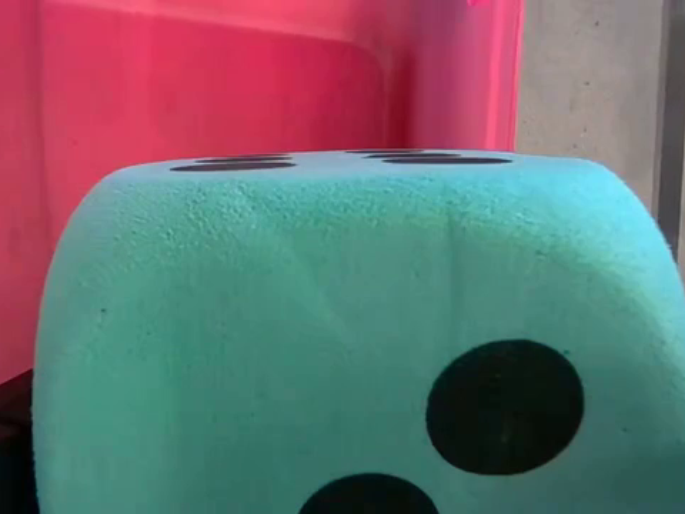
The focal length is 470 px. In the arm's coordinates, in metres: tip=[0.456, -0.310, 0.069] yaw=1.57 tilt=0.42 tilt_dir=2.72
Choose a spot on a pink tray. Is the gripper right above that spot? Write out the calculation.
Pink tray: pixel (12, 97)
Going straight down, the gripper lands at: (337, 336)
Gap right in the image: about -0.096 m
Gap up in the image: about 0.073 m
Image right, in the arm's axes = (cos(yaw), sin(yaw)) = (cos(1.57), sin(1.57)) = (0.001, 1.000)
Image up, in the arm's axes = (-sin(yaw), cos(yaw)) = (-1.000, 0.001)
Move = gap right * image right + gap up * image up = -0.096 * (0.001, 1.000) + 0.073 * (-1.000, 0.001) = (-0.073, -0.096) m
Goal = tip + move = (0.456, -0.310) + (-0.073, -0.096) = (0.383, -0.406) m
Length of the move = sqrt((-0.073)^2 + (-0.096)^2) = 0.121 m
Lined up (within 0.02 m)? 0.121 >= 0.02, so no
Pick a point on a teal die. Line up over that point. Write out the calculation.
Teal die: pixel (363, 330)
Going straight down, the gripper lands at: (337, 336)
Gap right in the image: about -0.014 m (measured parallel to the ground, though from here the point appears right of the landing spot)
Gap up in the image: about 0.009 m
Image right, in the arm's axes = (cos(yaw), sin(yaw)) = (cos(1.57), sin(1.57)) = (0.001, 1.000)
Image up, in the arm's axes = (-sin(yaw), cos(yaw)) = (-1.000, 0.001)
Move = gap right * image right + gap up * image up = -0.014 * (0.001, 1.000) + 0.009 * (-1.000, 0.001) = (-0.009, -0.014) m
Goal = tip + move = (0.456, -0.310) + (-0.009, -0.014) = (0.447, -0.324) m
Length of the move = sqrt((-0.009)^2 + (-0.014)^2) = 0.017 m
Lined up before moving (within 0.02 m)? 0.017 < 0.02, so yes
